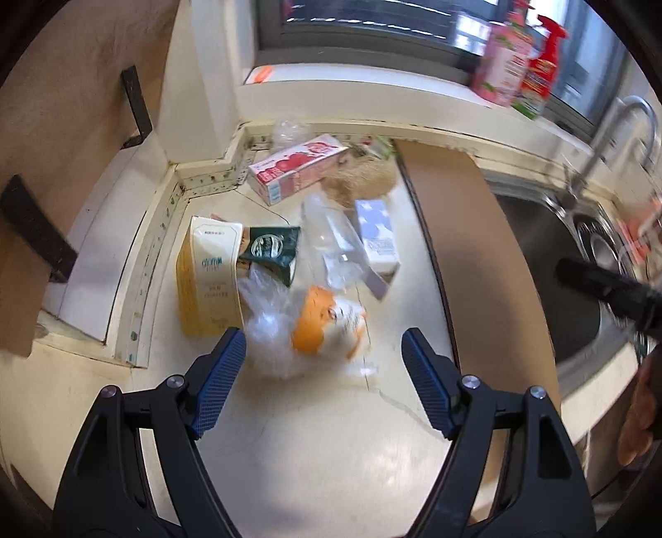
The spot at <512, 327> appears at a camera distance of 24.3 centimeters.
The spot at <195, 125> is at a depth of 27.3 centimeters.
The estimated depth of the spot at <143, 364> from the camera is 20.7 centimeters.
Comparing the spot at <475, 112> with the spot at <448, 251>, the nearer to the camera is the spot at <448, 251>.
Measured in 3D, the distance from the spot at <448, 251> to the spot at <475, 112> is 31.1 centimeters.
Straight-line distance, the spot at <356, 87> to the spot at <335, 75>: 3.9 centimeters.
